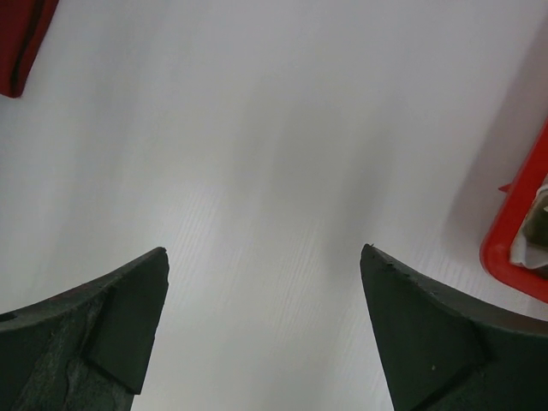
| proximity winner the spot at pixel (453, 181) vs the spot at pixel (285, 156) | The spot at pixel (453, 181). |
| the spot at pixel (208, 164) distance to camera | 38.2 cm. |
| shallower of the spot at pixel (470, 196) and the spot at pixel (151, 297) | The spot at pixel (151, 297). |
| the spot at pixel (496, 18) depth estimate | 31.2 cm. |
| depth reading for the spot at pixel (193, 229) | 38.0 cm. |
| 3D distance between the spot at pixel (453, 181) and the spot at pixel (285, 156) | 16.5 cm. |
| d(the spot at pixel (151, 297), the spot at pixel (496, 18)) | 38.1 cm. |
